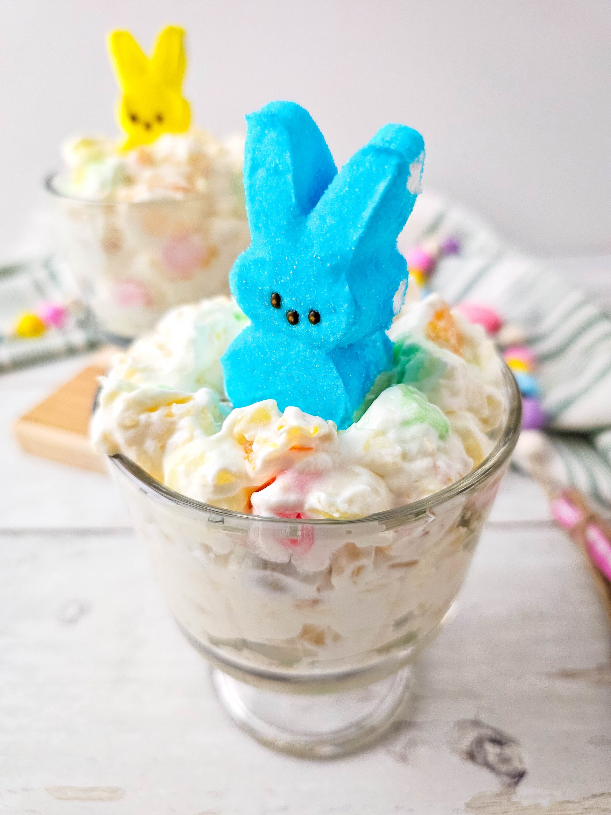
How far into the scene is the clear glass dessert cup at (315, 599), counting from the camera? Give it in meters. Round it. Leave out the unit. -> 0.23
